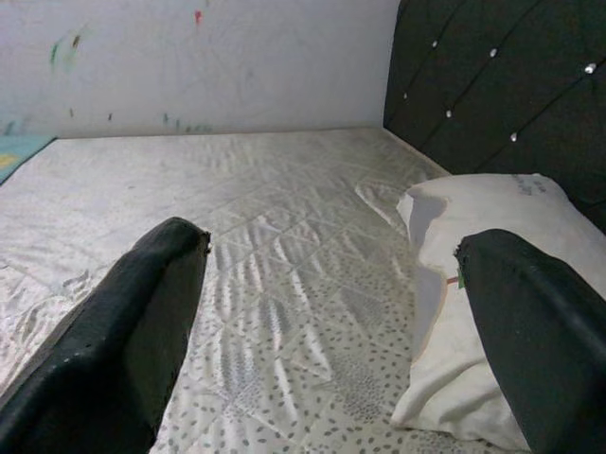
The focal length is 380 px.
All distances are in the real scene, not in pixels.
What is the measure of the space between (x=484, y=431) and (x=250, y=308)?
1.206ft

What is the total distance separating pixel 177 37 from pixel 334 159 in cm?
66.3

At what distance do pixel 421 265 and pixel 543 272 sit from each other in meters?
0.565

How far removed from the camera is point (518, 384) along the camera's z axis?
0.262 ft

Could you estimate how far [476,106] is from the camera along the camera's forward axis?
1.028 meters

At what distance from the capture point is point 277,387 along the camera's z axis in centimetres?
51.4

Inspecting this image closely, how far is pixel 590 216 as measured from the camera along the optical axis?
30.19 inches

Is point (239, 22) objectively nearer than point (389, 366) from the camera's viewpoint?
No

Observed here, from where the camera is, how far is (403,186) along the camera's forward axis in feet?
3.532

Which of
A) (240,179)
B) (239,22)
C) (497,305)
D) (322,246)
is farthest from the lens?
(239,22)

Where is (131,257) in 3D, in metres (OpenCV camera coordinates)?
(-0.032, 0.006, 0.073)

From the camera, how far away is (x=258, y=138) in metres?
1.383

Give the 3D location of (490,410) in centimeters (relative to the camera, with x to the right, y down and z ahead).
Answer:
(21.1, 20.8, 43.1)

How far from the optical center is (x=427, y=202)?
2.468 ft

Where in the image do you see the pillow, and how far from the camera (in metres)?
(511, 213), 0.625 metres

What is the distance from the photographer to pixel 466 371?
0.445m

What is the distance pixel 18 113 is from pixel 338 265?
1227mm

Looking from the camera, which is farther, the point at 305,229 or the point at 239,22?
the point at 239,22
